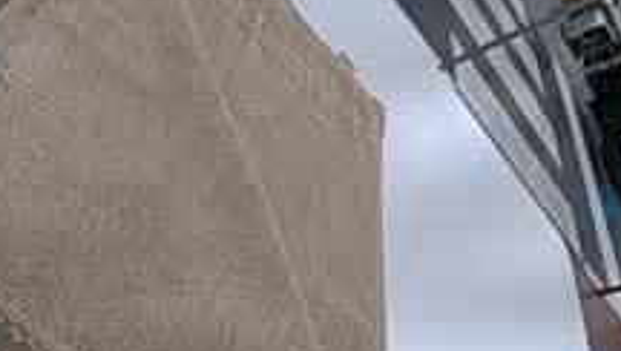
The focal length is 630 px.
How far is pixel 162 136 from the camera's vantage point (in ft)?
0.957

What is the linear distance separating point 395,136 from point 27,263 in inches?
15.51

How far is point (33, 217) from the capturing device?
0.220 meters

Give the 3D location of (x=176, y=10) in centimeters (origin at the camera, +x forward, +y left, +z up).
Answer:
(33.1, 7.2, 8.9)

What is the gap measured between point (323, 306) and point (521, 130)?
4.913m

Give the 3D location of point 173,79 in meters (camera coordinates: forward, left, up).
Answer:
(0.312, 0.070, 0.049)

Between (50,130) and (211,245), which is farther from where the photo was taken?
(211,245)

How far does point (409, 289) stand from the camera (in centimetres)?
48.8

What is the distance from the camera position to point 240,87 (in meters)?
0.376

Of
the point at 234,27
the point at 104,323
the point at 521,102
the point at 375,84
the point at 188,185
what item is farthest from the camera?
the point at 521,102

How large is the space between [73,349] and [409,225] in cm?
35.0

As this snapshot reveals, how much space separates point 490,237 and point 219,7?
422 mm

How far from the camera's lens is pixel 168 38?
0.318m

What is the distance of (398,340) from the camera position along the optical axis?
0.447m

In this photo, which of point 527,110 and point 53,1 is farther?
point 527,110

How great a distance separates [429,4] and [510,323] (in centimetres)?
376.3

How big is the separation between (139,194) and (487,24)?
538.6 centimetres

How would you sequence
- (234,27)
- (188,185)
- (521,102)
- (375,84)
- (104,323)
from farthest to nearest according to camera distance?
(521,102), (375,84), (234,27), (188,185), (104,323)

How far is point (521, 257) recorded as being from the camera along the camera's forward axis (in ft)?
2.494

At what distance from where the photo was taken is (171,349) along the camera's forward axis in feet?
0.846

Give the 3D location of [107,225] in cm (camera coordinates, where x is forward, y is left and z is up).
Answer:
(25.0, 8.5, -2.1)

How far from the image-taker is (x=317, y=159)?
428mm

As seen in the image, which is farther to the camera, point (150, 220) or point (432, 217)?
point (432, 217)
